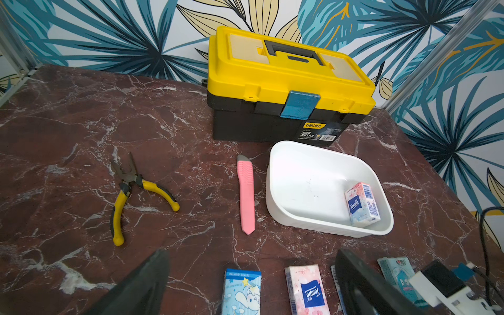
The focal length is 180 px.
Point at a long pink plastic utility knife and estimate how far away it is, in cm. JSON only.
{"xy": [245, 194], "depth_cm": 34.8}
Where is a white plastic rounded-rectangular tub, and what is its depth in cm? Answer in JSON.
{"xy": [313, 174], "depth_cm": 42.6}
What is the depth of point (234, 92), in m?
0.31
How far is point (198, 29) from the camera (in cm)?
45.8
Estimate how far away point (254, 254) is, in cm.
30.0
